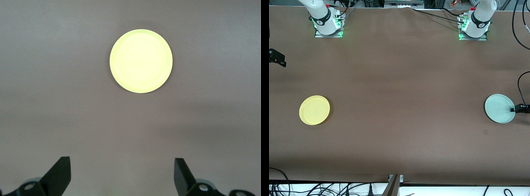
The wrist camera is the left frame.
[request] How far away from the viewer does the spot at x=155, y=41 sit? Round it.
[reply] 51 centimeters
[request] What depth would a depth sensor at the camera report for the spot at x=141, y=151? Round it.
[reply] 59 centimeters
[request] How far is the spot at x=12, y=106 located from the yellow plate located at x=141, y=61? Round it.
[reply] 44 centimeters
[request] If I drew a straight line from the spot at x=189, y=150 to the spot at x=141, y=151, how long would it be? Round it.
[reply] 16 centimeters
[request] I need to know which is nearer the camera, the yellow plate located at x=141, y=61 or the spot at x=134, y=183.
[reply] The yellow plate located at x=141, y=61
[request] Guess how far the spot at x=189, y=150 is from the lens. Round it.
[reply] 59 centimeters
